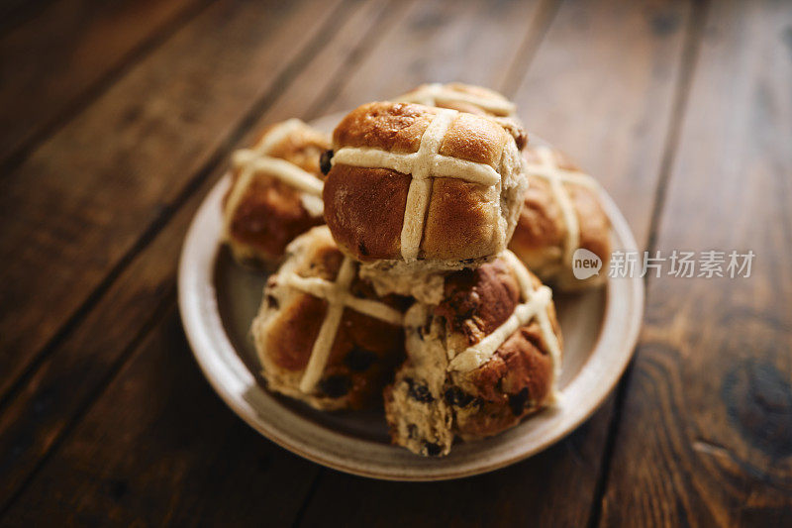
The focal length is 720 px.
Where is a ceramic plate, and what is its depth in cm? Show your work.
Pixel: (364, 433)
Edge pixels: (190, 342), (614, 385)
Span in the image = √((614 − 190)² + (385 − 342)²) = 426 px
True span ≈ 20.5 cm
Distance = focal length × true span / span in the image = 720 × 20.5 / 426 = 34.6 cm
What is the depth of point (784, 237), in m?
0.446
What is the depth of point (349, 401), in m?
0.333
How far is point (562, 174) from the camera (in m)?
0.386
